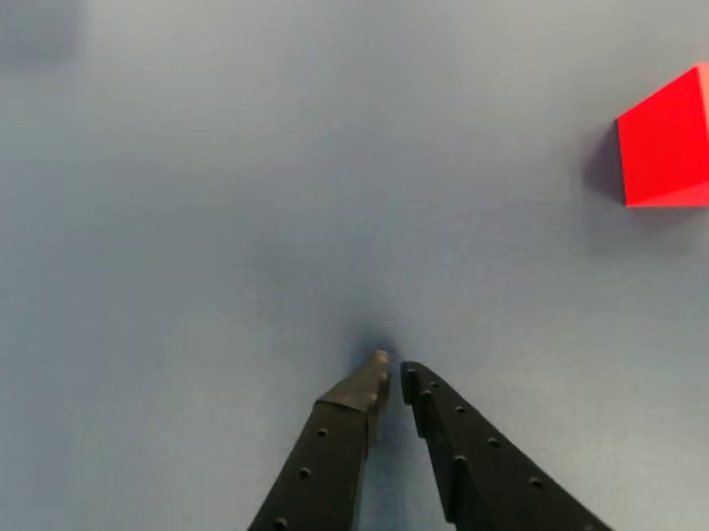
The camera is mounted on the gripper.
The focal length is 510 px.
Input: The point at (253, 403) from the point at (234, 25), distance?
Options: 5.9 cm | 12.1 cm | 2.8 cm
Output: 12.1 cm
Input: What's the distance to the point at (283, 138) from the camera position?
Options: 9.9 cm | 16.2 cm | 6.0 cm | 3.7 cm
Output: 16.2 cm
Input: Find the distance between the point at (283, 138) and the point at (452, 195).
Options: 5.6 cm | 2.0 cm | 9.3 cm | 3.3 cm
Output: 5.6 cm
Input: Need depth of the point at (234, 25) from the camera.
Options: 3.8 cm | 35.3 cm | 8.0 cm | 16.8 cm
Output: 16.8 cm
Input: If I'm looking through this camera, how far away is the point at (253, 403)?
Options: 2.4 cm | 15.1 cm | 4.4 cm | 8.2 cm
Output: 15.1 cm
Input: How far is the point at (452, 195) from where the picture was taken?
Options: 31.4 cm | 15.7 cm | 7.9 cm
Output: 15.7 cm
